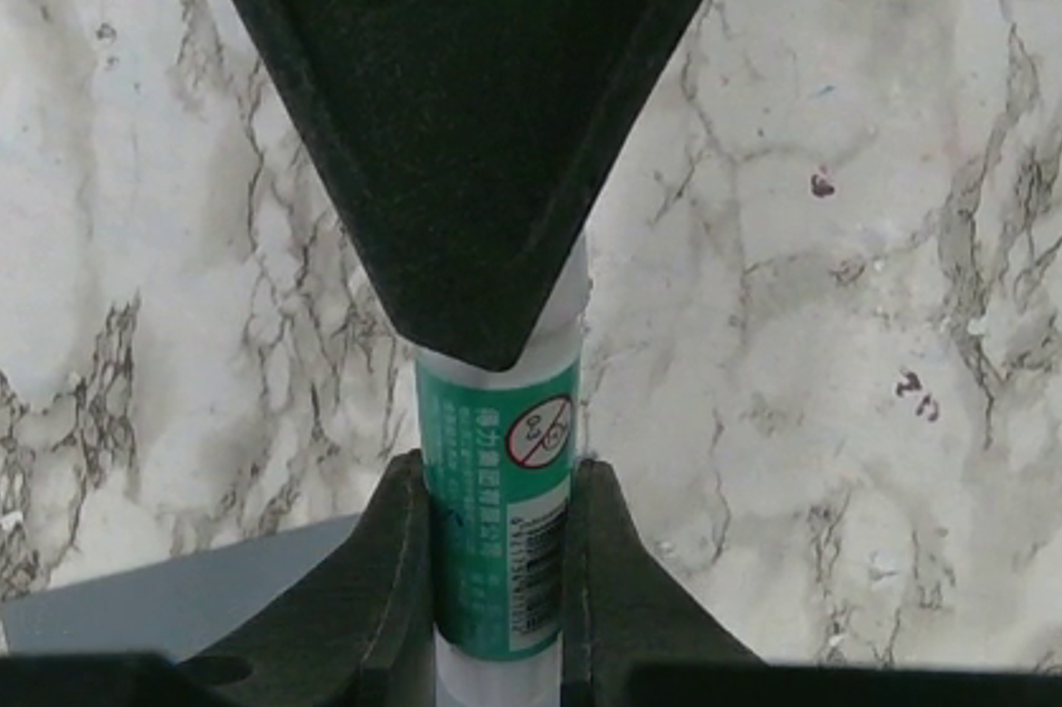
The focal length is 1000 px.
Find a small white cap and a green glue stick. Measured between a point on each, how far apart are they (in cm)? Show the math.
Small white cap: at (503, 687), depth: about 13.7 cm
Green glue stick: at (495, 429), depth: about 11.3 cm
Difference in the image plane: about 3.7 cm
Depth difference = 13.7 - 11.3 = 2.4 cm
Straight-line distance = sqrt(difference in the image plane^2 + depth difference^2) = sqrt(3.7^2 + 2.4^2) = 4.4 cm
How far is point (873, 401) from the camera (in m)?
0.36
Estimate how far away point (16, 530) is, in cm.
35.8
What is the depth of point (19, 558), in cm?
35.7
